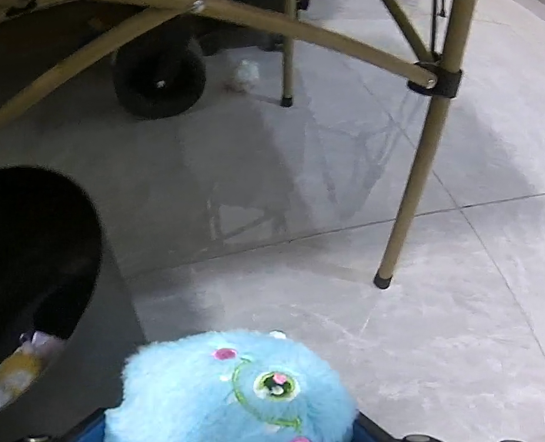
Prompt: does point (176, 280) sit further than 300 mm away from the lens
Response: Yep.

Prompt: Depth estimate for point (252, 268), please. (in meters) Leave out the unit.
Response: 0.581

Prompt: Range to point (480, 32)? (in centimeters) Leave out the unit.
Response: 124.6

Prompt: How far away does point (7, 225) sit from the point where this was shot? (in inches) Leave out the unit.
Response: 13.5

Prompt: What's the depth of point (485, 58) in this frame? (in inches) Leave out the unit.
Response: 43.2

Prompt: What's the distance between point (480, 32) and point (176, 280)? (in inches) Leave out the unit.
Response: 50.9

